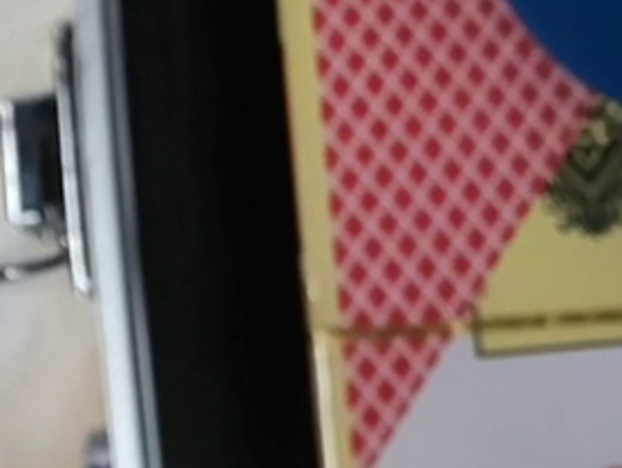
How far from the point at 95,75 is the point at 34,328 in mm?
44

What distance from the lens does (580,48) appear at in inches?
4.84

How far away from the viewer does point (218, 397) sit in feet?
0.385

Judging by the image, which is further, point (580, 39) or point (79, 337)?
point (79, 337)

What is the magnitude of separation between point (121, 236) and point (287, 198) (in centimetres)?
2.0

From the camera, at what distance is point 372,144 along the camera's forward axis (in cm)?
12.5

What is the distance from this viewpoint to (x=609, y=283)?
0.123m

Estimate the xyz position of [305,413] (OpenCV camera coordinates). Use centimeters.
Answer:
(-0.1, 1.9, 12.3)

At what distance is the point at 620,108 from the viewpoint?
12.5cm

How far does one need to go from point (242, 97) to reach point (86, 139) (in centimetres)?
1.9

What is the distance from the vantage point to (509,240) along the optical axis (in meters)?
0.123

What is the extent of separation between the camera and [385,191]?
0.408ft

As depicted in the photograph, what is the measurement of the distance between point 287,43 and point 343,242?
0.023m

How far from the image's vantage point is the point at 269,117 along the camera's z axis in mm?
126

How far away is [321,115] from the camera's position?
4.94 inches

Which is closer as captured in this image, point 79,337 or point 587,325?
point 587,325

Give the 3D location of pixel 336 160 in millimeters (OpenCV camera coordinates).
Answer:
(3, -8, 125)

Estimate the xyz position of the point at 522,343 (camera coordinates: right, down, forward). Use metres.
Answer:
(0.023, 0.012, 0.122)

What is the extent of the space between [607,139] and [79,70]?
2.27 inches
